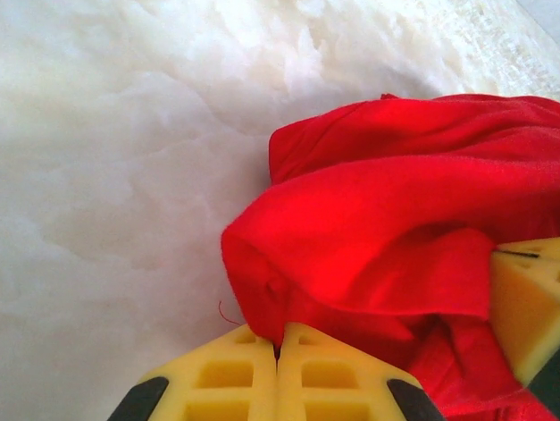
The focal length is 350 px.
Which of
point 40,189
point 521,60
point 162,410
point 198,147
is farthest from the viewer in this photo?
point 521,60

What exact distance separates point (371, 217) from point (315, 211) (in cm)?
1.9

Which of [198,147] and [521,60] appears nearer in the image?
[198,147]

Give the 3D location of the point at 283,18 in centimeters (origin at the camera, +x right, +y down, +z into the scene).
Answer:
(0.2, -10.0, 18.3)

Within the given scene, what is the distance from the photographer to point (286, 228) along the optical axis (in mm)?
82

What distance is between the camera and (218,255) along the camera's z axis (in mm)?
129

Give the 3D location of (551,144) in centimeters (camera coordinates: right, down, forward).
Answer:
(10.3, -2.5, 13.4)

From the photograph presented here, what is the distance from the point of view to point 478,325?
4.39 inches

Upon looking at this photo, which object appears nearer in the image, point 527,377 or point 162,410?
point 162,410

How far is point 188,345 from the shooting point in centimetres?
11.5

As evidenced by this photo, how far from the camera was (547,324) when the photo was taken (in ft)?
0.32

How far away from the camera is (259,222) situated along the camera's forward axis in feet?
0.26

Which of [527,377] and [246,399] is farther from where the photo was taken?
[527,377]

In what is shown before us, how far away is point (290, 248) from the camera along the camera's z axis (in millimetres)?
84

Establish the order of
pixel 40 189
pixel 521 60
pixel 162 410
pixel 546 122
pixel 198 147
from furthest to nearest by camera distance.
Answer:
pixel 521 60 → pixel 546 122 → pixel 198 147 → pixel 40 189 → pixel 162 410

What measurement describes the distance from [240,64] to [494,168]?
111mm

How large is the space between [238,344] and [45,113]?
0.305ft

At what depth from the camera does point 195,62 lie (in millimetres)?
145

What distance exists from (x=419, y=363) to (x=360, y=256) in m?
0.04

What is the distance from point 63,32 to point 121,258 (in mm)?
79

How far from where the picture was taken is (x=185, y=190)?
0.420ft

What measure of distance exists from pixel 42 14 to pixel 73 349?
0.352 ft

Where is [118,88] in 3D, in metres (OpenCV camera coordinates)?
(-0.057, -0.043, 0.123)
